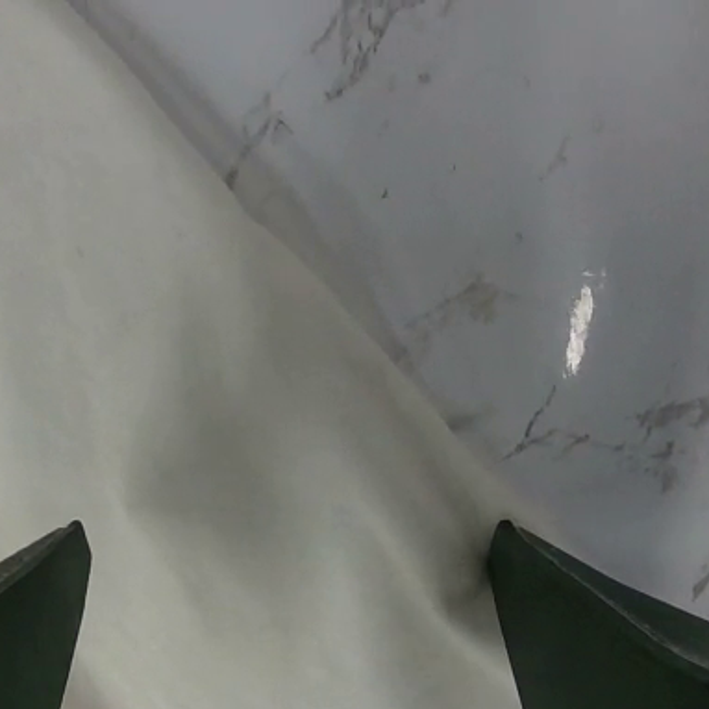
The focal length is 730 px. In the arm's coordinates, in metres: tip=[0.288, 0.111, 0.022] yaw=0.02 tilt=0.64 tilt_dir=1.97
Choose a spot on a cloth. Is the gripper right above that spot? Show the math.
Cloth: pixel (0, 319)
Spot straight below the gripper: (302, 525)
Gap right in the picture ≈ -0.071 m
Gap up in the picture ≈ 0.043 m
Picture right, in the arm's axes = (cos(yaw), sin(yaw)) = (cos(0.02), sin(0.02)) = (1.000, 0.020)
Picture up, in the arm's axes = (-sin(yaw), cos(yaw)) = (-0.020, 1.000)
Move = gap right · picture right + gap up · picture up = -0.071 · (1.000, 0.020) + 0.043 · (-0.020, 1.000) = (-0.072, 0.042) m
Goal = tip + move = (0.288, 0.111) + (-0.072, 0.042) = (0.216, 0.153) m
Distance to move = √((-0.072)² + 0.042²) = 0.083 m
Lined up (within 0.02 m)? 0.083 ≥ 0.02, so no
